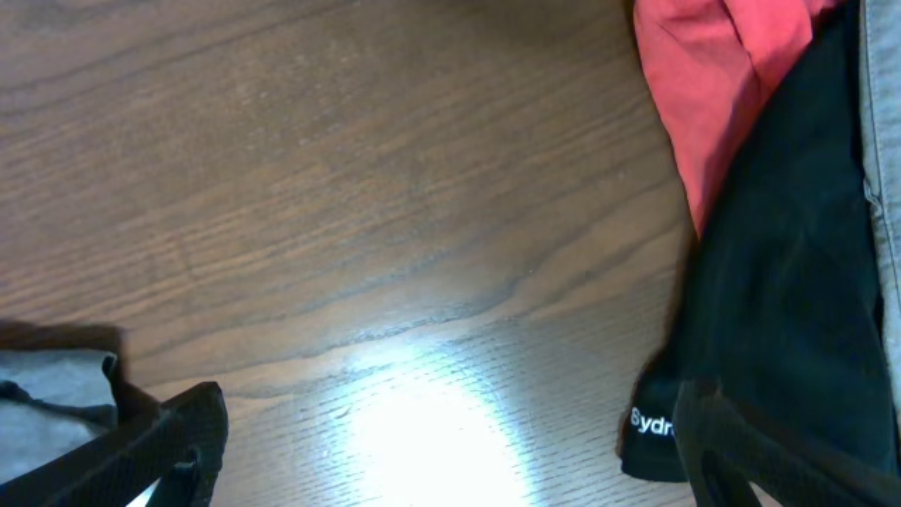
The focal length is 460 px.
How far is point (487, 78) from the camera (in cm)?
23.7
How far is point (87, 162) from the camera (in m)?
0.25
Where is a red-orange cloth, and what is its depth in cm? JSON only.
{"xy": [721, 47], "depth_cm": 22.2}
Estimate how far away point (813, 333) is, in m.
0.23
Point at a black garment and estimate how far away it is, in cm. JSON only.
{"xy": [775, 337], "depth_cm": 23.4}
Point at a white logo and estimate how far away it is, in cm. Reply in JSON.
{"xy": [658, 424], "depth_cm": 25.0}
